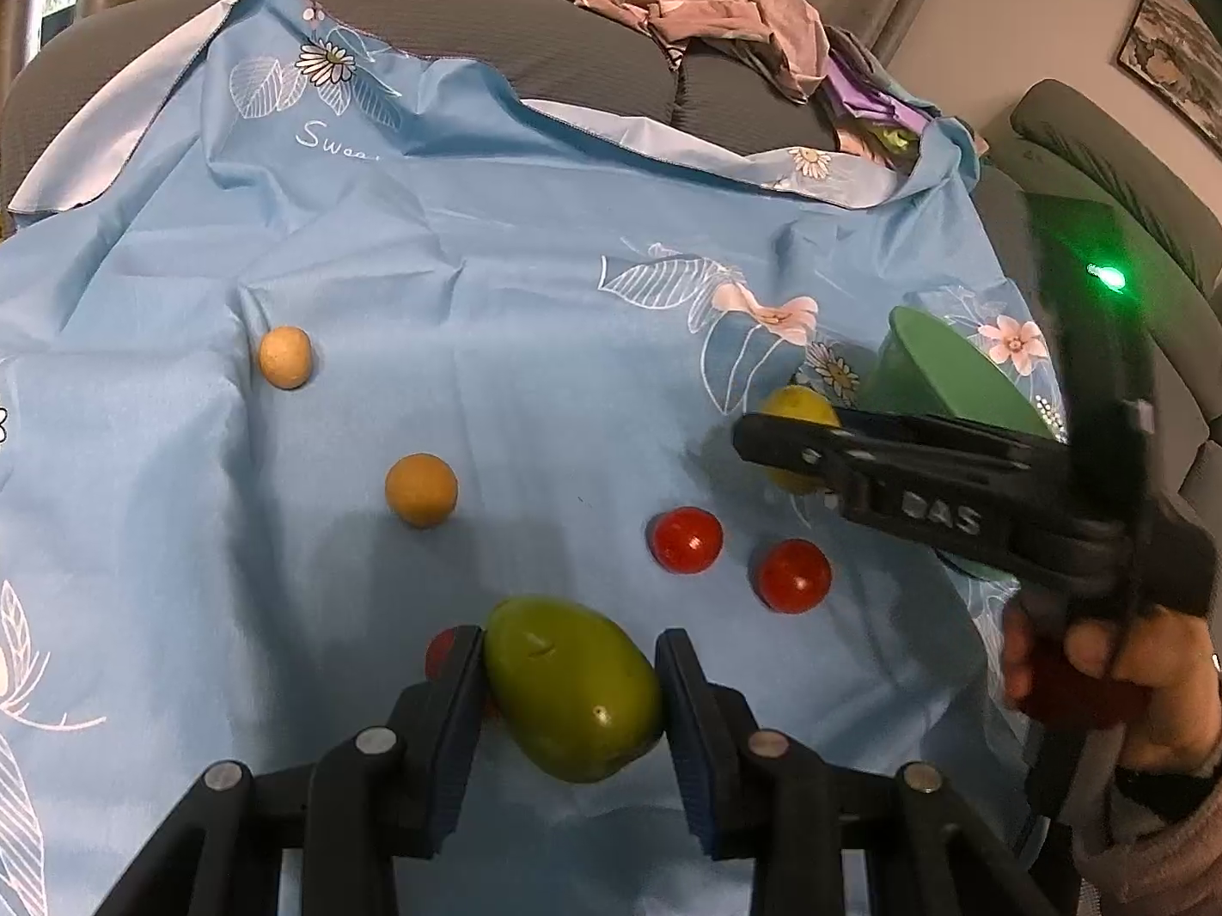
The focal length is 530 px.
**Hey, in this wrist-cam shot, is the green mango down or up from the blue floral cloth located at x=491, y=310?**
Down

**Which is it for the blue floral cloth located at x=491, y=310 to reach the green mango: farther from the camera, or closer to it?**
Closer

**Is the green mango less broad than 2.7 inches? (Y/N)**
Y

